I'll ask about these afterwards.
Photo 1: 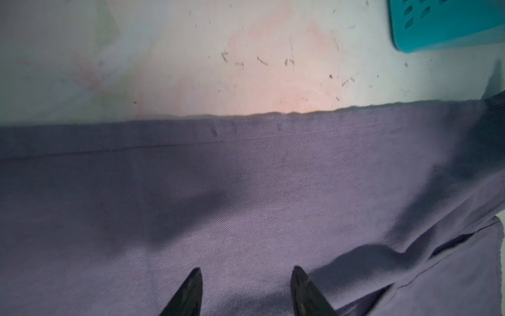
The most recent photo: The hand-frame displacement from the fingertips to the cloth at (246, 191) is 0.1 cm to the right, 1.0 cm up and 5.8 cm forward.
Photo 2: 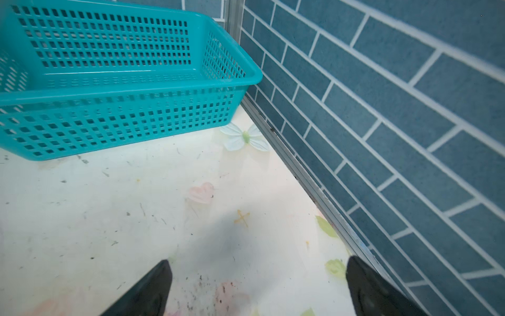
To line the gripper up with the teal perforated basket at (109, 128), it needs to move 18.8 cm to the left.
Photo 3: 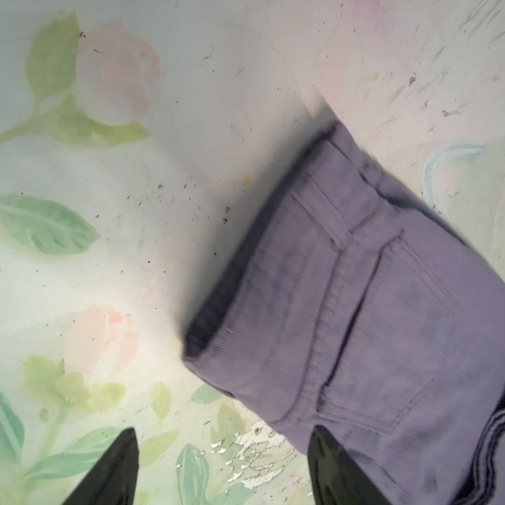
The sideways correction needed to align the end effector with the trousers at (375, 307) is 11.3 cm to the right.
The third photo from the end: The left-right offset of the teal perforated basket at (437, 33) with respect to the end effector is 16.9 cm to the right.
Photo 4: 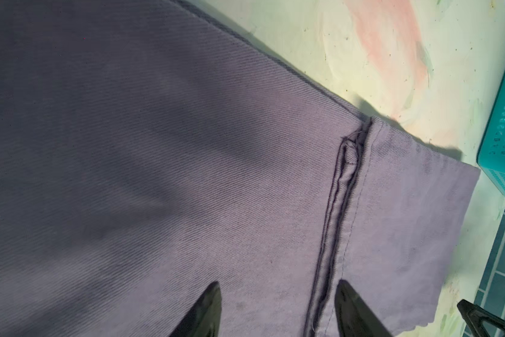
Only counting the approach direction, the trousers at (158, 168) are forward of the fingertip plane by 3.8 cm.
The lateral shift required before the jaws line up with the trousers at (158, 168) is 6.3 cm to the left.
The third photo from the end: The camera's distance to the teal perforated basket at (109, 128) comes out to 23.2 cm.
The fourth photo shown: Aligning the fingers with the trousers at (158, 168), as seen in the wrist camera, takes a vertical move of 3.9 cm up.
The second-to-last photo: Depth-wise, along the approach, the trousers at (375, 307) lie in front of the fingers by 11.1 cm.
